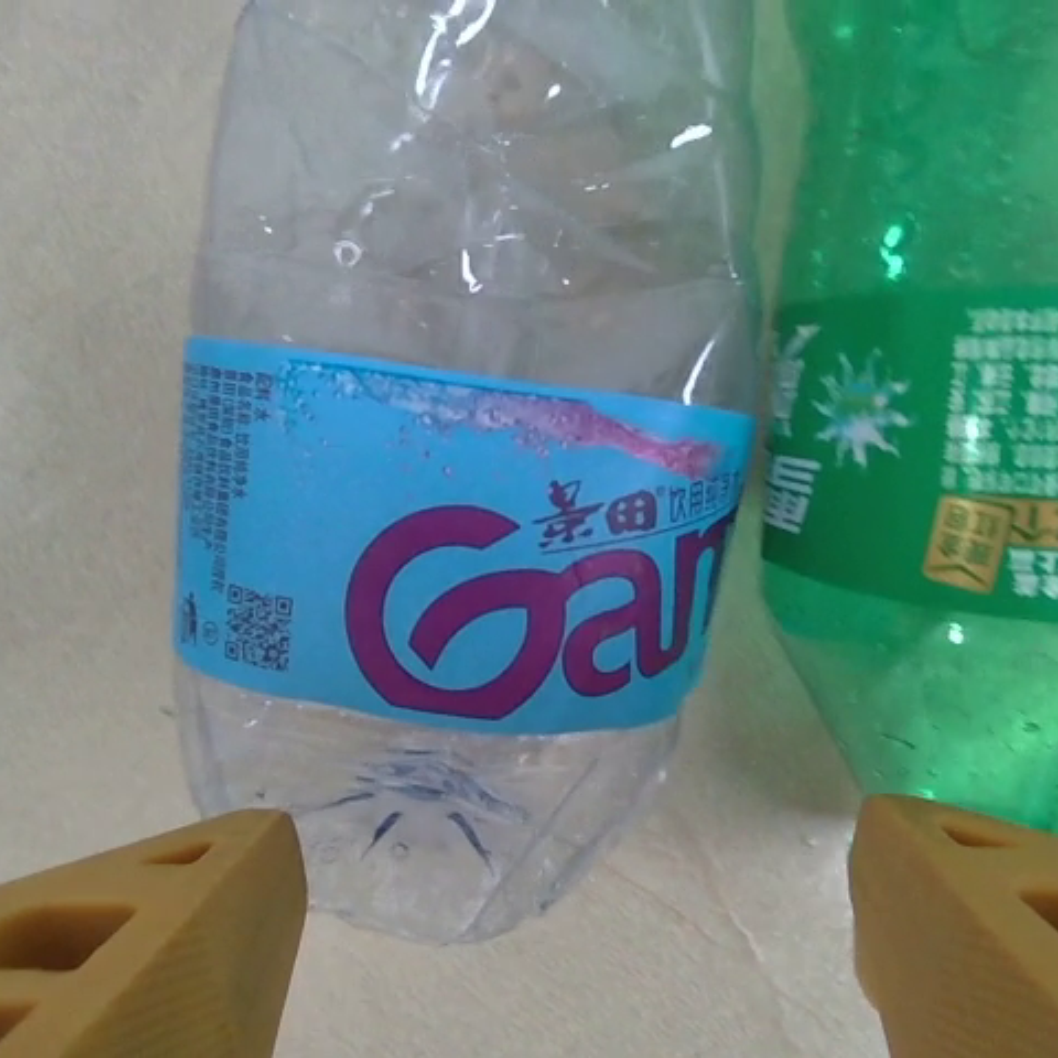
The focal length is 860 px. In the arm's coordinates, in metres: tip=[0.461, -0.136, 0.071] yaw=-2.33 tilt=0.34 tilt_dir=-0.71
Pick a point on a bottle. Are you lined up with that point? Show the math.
Bottle: at (353, 649)
Where the gripper would land: (573, 692)
Gap right in the image ≈ -0.023 m
Gap up in the image ≈ 0.021 m
Image right, in the arm's axes = (cos(yaw), sin(yaw)) = (cos(-2.33), sin(-2.33)) = (-0.688, -0.725)
Image up, in the arm's axes = (-sin(yaw), cos(yaw)) = (0.725, -0.688)
Move = gap right × image right + gap up × image up = -0.023 × (-0.688, -0.725) + 0.021 × (0.725, -0.688) = (0.031, 0.002) m
Goal = tip + move = (0.461, -0.136) + (0.031, 0.002) = (0.492, -0.134) m
Length of the move = √(0.031² + 0.002²) = 0.031 m
Lined up (within 0.02 m)? 0.031 ≥ 0.02, so no
